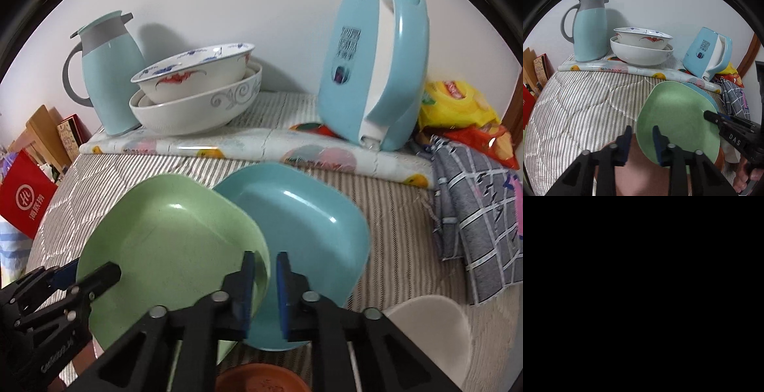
Query: How far does the camera sit from the white bowl at column 642, row 56? Answer in m. No need to be exact.
Result: Approx. 0.19m
Query: In this picture, how far from the camera is the light blue thermos jug at column 590, row 33? Answer in m. No need to be exact.
Result: Approx. 0.18m
Query: From this vantage point, how far off is the patterned bowl at column 643, row 37? Answer in m. No need to be exact.
Result: Approx. 0.17m
Query: Depth reading at pixel column 680, row 106? Answer in m. No need to be exact.
Result: Approx. 0.15m
Query: Compared to the pale green square plate at column 674, row 112, how much farther from the lens is pixel column 613, row 48? Answer in m. No need to be exact.
Result: Approx. 0.05m
Query: Could you figure out which of pixel column 663, row 57 and pixel column 620, row 44 is farther away?
Result: Pixel column 663, row 57
Query: What's the depth to pixel column 591, row 94? Answer in m. No need to be exact.
Result: Approx. 0.19m
